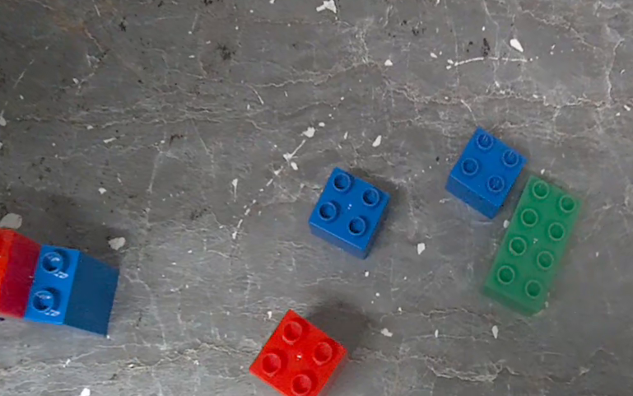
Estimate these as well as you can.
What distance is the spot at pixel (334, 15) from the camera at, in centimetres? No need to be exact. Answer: 35 cm
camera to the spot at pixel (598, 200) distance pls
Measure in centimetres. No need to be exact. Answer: 30 cm
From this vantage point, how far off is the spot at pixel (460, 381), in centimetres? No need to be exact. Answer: 28 cm
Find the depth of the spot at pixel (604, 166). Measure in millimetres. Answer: 305 mm
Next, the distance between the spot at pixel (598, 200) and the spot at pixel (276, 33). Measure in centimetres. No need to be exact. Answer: 20 cm
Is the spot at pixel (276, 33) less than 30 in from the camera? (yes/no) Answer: Yes
